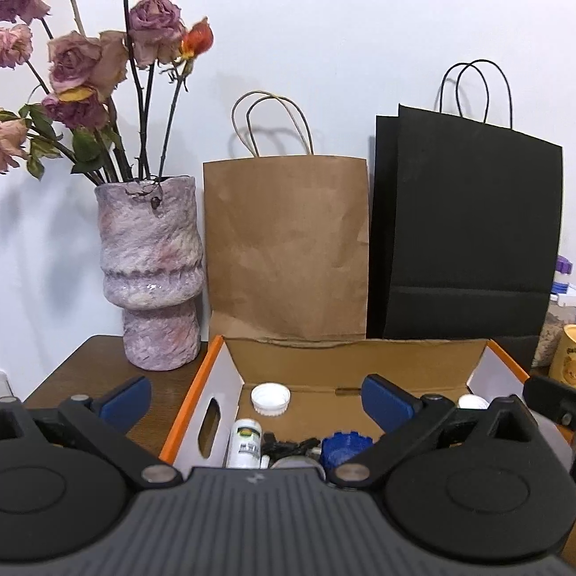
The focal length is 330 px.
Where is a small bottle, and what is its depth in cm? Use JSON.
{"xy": [244, 443], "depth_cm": 26.2}
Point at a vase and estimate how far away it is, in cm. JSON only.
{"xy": [150, 275], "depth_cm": 36.2}
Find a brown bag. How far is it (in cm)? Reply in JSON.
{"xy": [286, 248], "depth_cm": 39.4}
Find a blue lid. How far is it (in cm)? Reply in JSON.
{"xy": [346, 446], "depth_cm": 26.4}
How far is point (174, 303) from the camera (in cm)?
38.0
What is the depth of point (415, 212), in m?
0.319
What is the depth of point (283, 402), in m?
0.336
